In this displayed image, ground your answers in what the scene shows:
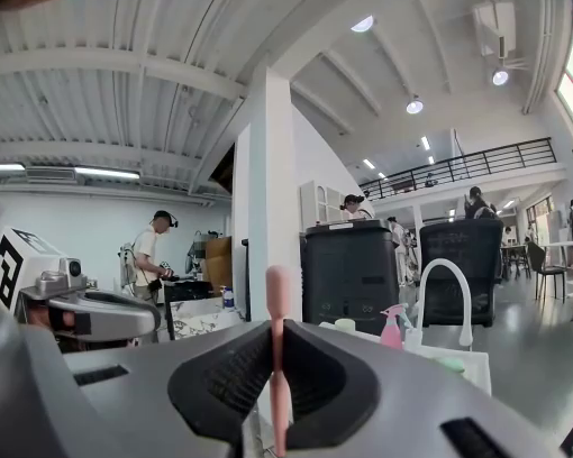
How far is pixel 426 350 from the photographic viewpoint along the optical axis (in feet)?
1.292

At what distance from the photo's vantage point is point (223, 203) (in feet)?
14.219

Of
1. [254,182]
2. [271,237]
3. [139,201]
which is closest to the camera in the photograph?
[271,237]

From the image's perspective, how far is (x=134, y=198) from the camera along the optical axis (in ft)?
10.033

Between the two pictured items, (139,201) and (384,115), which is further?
(384,115)

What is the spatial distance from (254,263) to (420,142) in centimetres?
687.0

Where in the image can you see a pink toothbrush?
[276,290]

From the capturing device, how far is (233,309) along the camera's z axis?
1.032 meters

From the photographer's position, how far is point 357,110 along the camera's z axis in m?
5.217

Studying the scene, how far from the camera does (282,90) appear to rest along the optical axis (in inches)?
45.33

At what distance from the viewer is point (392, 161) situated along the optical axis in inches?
218.35

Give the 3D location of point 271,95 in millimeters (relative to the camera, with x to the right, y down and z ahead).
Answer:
(-106, -964, 1055)

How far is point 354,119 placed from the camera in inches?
222.59

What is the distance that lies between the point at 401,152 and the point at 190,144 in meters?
6.523

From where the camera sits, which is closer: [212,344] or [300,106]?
[212,344]

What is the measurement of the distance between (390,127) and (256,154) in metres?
6.419

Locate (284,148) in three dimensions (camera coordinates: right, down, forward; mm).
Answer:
(-10, -526, 1056)

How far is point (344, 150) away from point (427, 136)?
3.141 metres
